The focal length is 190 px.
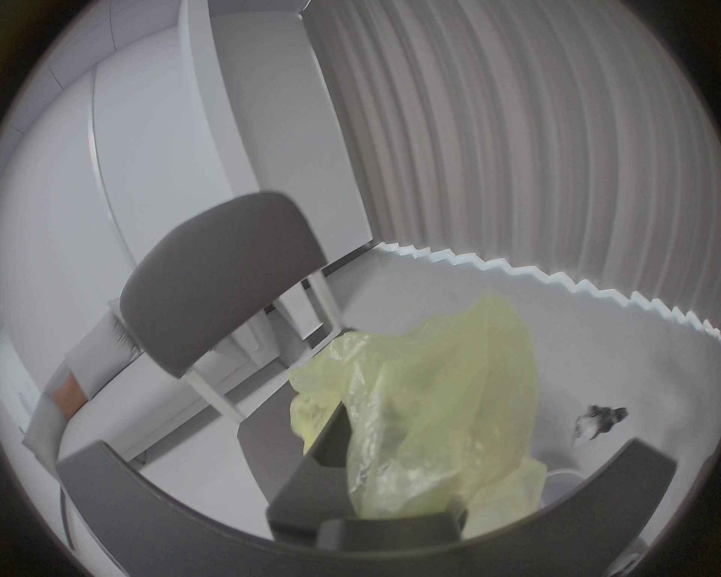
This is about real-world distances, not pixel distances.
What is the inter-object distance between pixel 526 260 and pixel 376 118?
5.045 feet

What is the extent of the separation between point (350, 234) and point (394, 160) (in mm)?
807

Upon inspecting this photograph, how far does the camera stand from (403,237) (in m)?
1.764

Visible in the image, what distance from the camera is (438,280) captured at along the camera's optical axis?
1.311 meters

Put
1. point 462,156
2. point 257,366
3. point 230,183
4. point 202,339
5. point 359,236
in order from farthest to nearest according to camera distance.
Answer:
point 359,236, point 462,156, point 257,366, point 230,183, point 202,339

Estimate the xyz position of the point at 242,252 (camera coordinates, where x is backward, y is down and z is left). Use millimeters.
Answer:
(-300, -63, 203)

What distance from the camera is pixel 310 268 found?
394 millimetres

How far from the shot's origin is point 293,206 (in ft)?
1.182

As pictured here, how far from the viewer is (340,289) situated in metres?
1.589

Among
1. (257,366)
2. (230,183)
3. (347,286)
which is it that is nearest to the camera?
(230,183)

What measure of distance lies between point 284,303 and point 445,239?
1299mm

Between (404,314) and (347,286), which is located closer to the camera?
(404,314)

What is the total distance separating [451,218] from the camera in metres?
1.300

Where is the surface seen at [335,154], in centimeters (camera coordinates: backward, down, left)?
(-160.1, -127.4, 22.9)

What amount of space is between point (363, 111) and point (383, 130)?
0.899ft

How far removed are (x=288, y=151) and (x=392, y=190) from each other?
0.949 metres

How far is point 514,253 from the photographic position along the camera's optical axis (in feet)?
3.485

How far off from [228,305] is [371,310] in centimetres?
100.8

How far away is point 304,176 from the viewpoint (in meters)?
1.491

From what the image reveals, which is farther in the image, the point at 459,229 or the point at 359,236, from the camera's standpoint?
the point at 359,236

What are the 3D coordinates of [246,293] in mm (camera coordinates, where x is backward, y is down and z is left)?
(-311, 8, 199)

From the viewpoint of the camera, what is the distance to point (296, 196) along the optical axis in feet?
4.880
